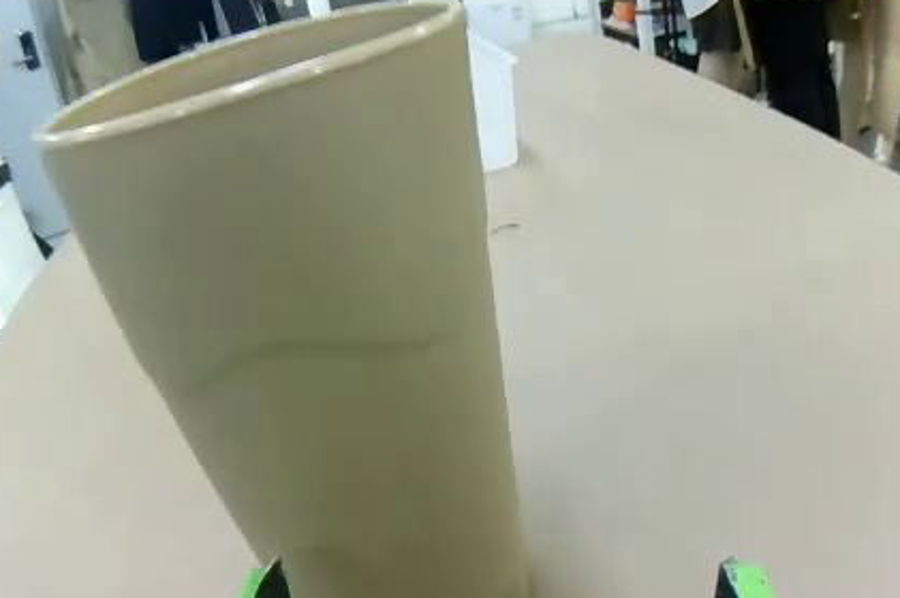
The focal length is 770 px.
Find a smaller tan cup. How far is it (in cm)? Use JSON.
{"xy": [272, 191], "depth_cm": 11.2}
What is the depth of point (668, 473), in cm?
25.2
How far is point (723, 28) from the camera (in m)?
2.093
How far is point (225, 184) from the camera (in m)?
0.109
